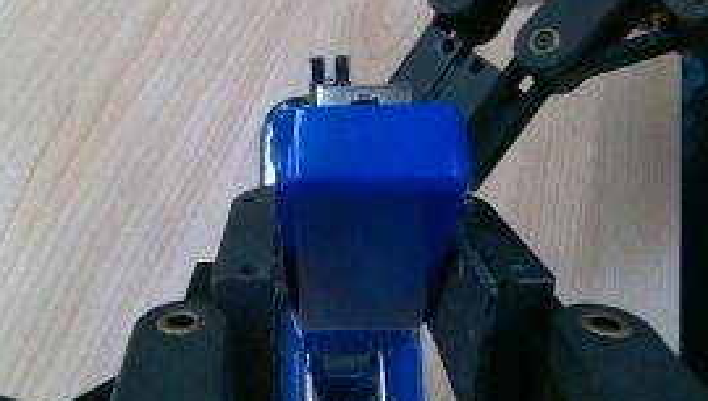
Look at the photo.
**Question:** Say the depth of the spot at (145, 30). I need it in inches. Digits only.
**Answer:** 10.9

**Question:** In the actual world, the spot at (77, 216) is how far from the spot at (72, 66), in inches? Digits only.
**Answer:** 3.5

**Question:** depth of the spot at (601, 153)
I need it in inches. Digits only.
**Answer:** 9.2

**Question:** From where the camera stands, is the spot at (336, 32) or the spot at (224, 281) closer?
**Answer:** spot at (224, 281)

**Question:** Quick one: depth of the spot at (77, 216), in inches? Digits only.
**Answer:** 8.7

